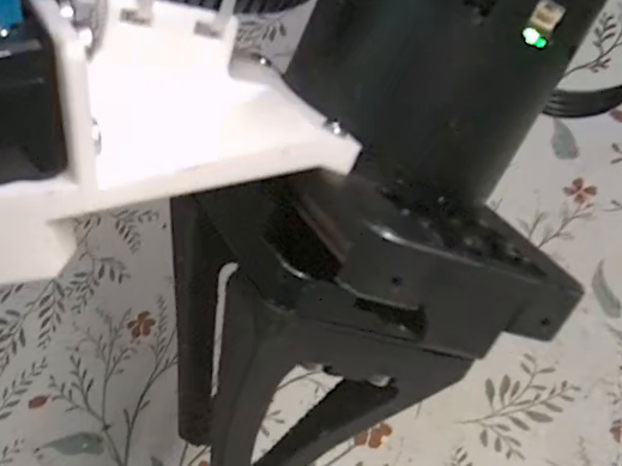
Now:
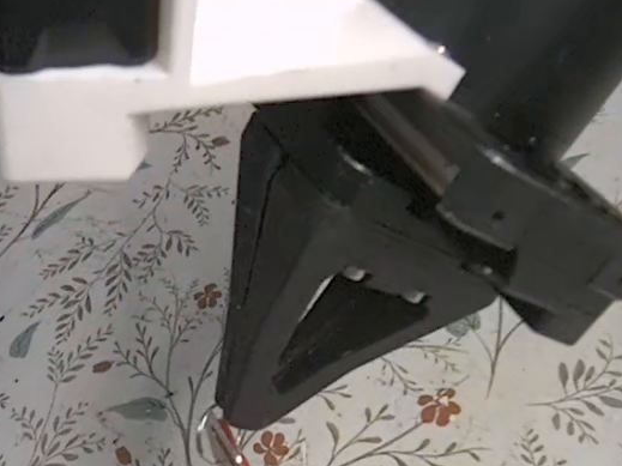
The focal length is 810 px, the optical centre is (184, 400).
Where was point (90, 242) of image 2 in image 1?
hidden
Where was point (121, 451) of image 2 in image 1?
out of view
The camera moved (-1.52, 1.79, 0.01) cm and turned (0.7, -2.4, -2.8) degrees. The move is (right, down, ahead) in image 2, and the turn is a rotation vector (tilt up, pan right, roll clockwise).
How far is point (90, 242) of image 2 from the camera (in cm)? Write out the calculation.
In image 1: hidden, so can't triangulate
Depth by eye ≈ 44.9 cm
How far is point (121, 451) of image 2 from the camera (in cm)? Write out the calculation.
In image 1: out of view, so can't triangulate
Depth by eye ≈ 37.7 cm
